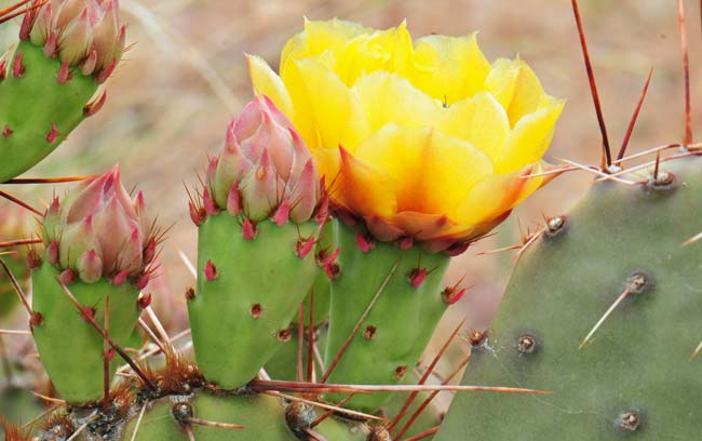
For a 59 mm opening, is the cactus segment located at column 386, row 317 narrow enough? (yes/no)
Yes
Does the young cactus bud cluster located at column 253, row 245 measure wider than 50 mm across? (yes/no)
No
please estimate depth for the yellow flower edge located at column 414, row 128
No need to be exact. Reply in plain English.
Somewhere near 330 mm.
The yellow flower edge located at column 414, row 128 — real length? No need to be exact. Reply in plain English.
About 68 mm, I think.
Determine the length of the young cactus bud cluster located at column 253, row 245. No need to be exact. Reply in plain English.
Roughly 59 mm at its longest.
